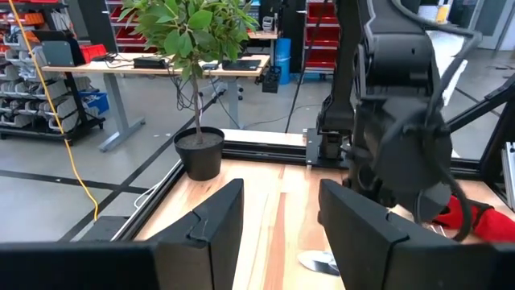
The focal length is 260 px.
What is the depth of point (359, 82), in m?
0.28
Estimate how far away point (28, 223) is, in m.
1.65
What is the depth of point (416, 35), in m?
0.27
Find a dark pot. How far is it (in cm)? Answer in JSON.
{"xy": [201, 159], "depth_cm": 59.2}
